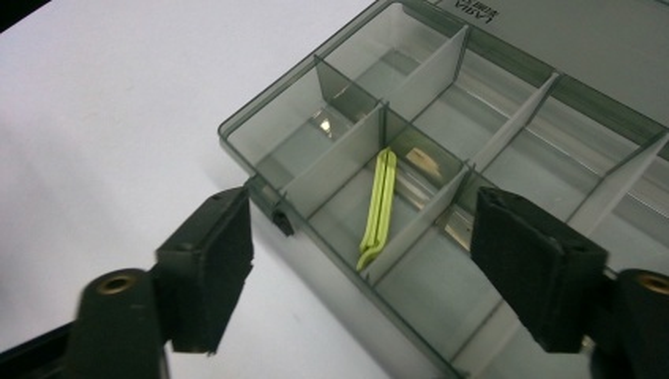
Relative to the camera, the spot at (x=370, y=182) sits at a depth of 0.187 m.
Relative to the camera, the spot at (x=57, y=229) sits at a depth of 0.199 m.
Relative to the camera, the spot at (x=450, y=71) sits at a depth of 0.194 m.
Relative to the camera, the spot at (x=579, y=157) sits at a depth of 0.179 m.
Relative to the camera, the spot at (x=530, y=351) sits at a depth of 0.147 m.
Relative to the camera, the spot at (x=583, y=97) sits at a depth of 0.153 m.
